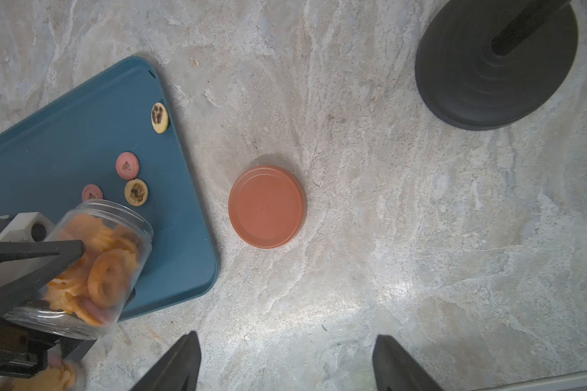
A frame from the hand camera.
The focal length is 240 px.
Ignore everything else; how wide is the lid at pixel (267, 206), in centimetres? The lid at pixel (267, 206): about 8.5 cm.
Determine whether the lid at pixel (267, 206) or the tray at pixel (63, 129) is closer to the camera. The lid is nearer.
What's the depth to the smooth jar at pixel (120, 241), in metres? About 0.244 m.
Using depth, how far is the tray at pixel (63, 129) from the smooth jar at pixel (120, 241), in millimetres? Approximately 190 mm.
